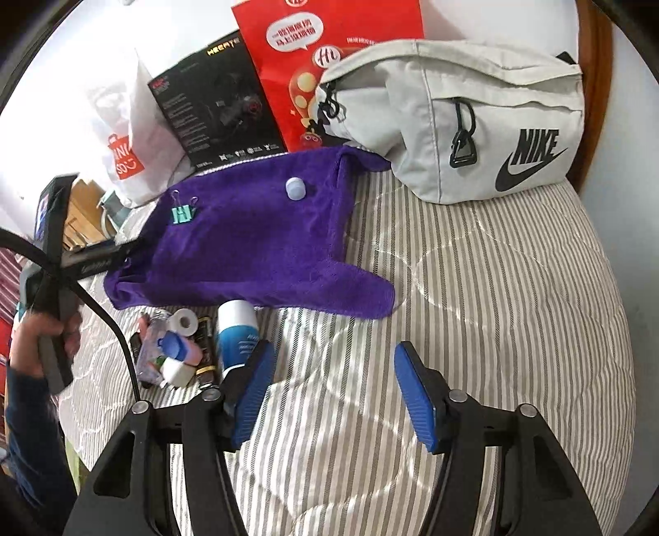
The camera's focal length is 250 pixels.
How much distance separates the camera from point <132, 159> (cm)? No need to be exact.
It's about 32 cm away.

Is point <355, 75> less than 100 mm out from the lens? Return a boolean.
false

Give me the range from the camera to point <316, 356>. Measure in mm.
Looks like 207 mm.

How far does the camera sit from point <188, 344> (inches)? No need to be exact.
Close to 8 in.

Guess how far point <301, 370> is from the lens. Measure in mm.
About 202 mm from the camera.

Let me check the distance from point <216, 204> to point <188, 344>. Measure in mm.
It comes to 230 mm.

